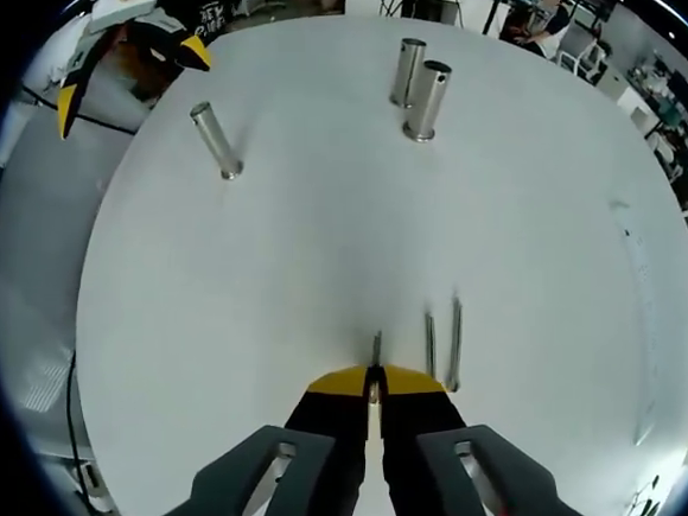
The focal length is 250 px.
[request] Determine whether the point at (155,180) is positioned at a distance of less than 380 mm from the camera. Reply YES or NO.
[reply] YES.
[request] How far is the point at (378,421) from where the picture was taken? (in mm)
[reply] 114
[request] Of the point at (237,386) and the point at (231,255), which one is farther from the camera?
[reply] point at (231,255)
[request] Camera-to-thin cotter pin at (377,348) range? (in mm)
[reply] 127
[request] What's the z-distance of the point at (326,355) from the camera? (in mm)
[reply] 126
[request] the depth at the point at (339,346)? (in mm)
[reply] 128
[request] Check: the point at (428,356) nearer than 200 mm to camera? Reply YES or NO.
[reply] YES.
